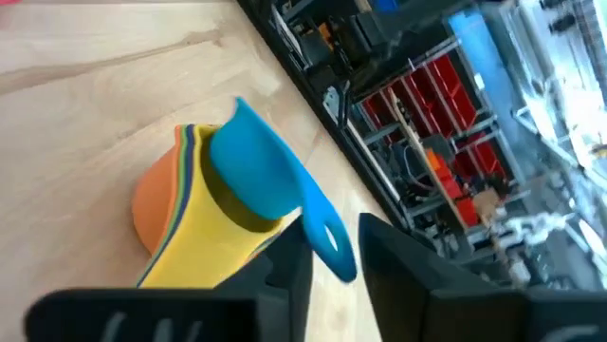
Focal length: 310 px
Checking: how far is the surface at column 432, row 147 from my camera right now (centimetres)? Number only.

349.8

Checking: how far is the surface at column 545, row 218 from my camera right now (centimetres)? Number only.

288.5

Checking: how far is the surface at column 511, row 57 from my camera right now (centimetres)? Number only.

370.4

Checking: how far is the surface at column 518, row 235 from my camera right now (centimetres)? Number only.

297.8

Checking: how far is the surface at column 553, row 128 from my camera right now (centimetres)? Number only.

377.7

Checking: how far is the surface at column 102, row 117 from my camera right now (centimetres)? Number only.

19.1

